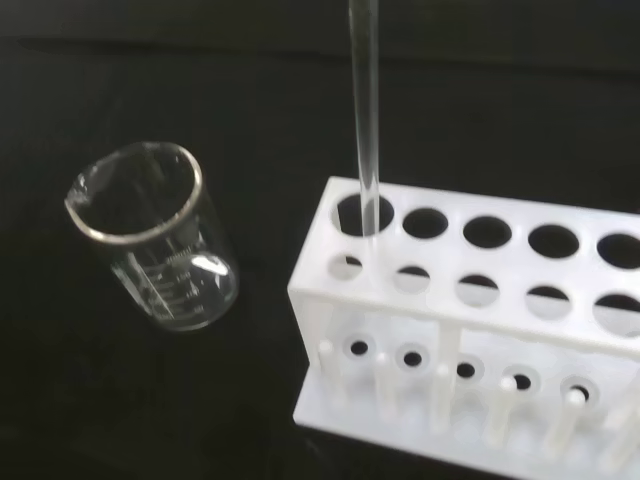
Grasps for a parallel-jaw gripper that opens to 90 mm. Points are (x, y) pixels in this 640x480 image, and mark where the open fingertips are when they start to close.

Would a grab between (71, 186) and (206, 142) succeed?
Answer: No

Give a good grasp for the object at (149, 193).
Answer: [[76, 263], [227, 186]]

